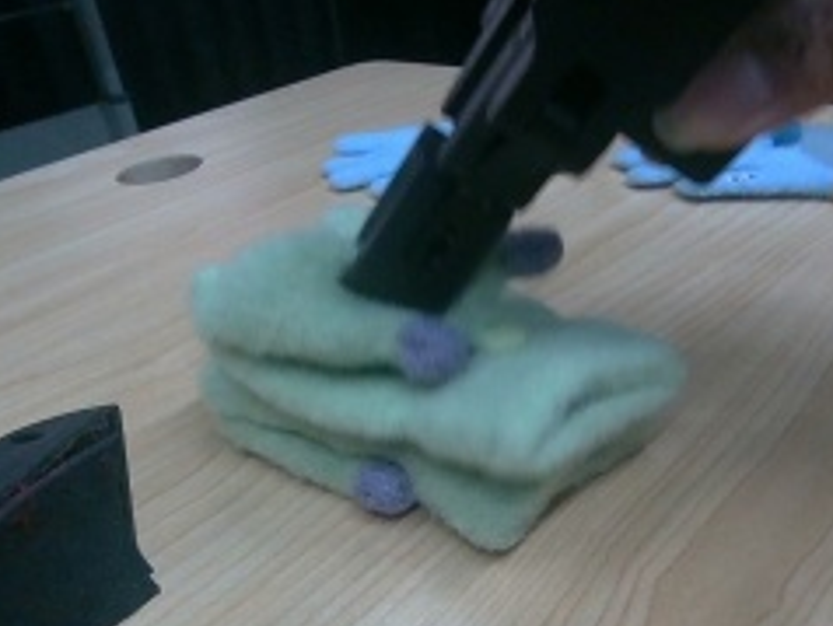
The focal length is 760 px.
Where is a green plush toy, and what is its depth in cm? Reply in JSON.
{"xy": [453, 414], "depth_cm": 16.9}
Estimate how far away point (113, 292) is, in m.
0.312
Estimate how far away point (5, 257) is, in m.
0.360
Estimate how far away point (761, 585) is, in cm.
16.1
